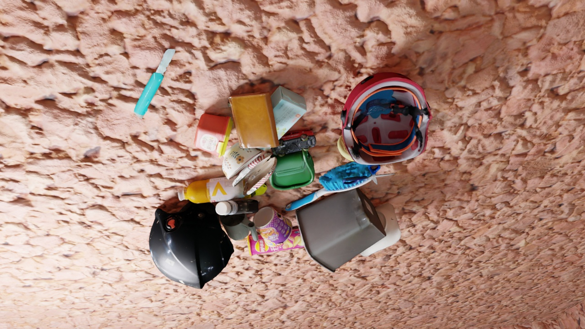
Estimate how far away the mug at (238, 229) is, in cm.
133.1
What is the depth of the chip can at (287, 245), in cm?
148.0
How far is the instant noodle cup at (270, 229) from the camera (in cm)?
136.1
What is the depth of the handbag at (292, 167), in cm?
116.4
